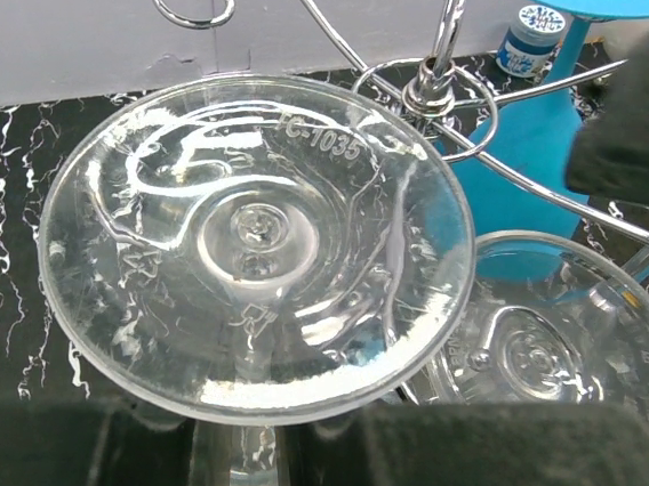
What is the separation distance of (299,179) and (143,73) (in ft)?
2.049

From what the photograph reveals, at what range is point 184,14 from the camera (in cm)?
57.9

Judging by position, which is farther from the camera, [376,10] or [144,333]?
[376,10]

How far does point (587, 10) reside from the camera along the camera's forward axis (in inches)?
8.13

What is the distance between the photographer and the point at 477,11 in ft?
2.305

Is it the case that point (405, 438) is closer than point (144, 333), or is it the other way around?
point (405, 438)

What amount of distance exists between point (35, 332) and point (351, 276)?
18.46 inches

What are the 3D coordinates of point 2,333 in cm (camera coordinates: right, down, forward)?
(-30.9, 8.7, 43.6)

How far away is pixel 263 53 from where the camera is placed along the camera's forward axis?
0.653 m

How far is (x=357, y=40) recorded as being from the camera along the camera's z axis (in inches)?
26.74

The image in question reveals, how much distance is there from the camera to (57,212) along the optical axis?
0.072 metres

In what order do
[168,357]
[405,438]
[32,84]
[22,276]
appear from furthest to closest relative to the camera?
1. [32,84]
2. [22,276]
3. [168,357]
4. [405,438]

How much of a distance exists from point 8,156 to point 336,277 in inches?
24.16

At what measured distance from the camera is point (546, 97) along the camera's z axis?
268mm

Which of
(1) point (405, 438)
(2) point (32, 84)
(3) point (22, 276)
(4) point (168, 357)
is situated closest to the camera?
(1) point (405, 438)

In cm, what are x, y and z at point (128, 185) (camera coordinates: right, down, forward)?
(-3.2, -0.9, 7.7)

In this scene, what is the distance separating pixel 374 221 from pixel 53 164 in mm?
578

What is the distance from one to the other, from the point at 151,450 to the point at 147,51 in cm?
65.4

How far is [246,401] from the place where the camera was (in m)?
0.062

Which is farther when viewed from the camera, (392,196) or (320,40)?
(320,40)

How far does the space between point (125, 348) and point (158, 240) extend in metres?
0.018

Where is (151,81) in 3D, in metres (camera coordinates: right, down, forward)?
(-0.229, -0.214, 0.634)

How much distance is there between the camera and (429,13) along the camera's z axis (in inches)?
26.75
